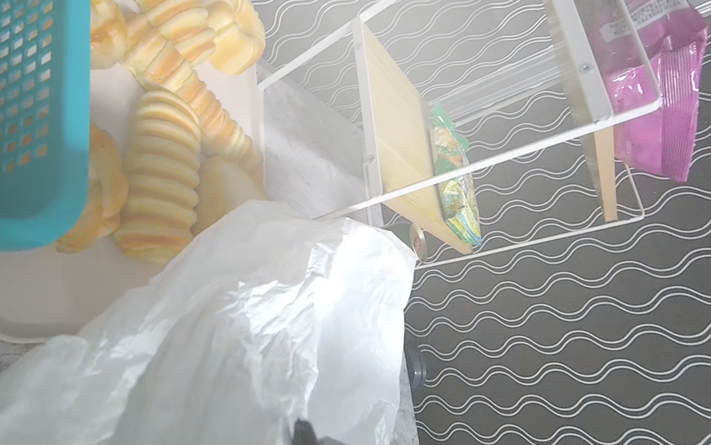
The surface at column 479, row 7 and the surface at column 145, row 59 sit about 47.4 centimetres from each other.
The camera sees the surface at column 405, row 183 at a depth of 43.2 centimetres.
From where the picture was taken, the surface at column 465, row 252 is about 59.8 centimetres away.
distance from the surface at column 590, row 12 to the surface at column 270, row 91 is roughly 36.5 centimetres
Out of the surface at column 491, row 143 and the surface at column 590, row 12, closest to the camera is the surface at column 590, row 12.
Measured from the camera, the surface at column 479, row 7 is 59.5 centimetres away.
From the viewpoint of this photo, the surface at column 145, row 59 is 33.0 centimetres away.
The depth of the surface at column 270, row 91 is 53.8 centimetres.
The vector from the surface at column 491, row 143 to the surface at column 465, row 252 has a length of 25.9 centimetres.
